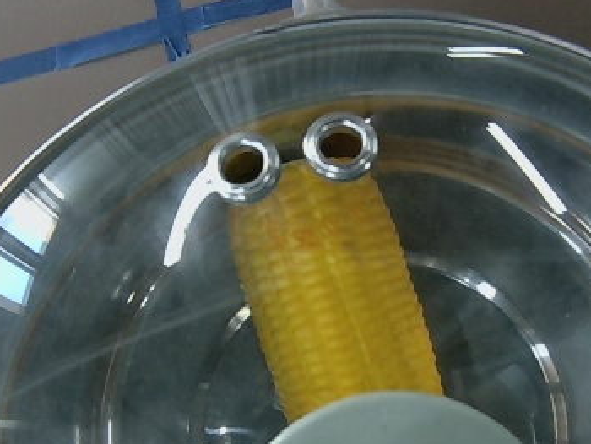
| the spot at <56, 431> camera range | 219 millimeters |
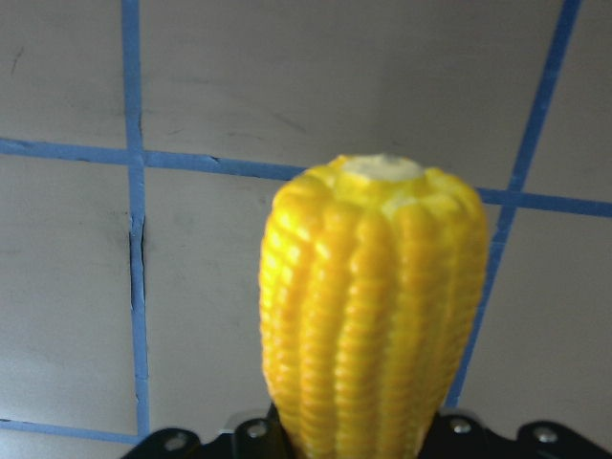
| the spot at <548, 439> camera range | 103 millimeters |
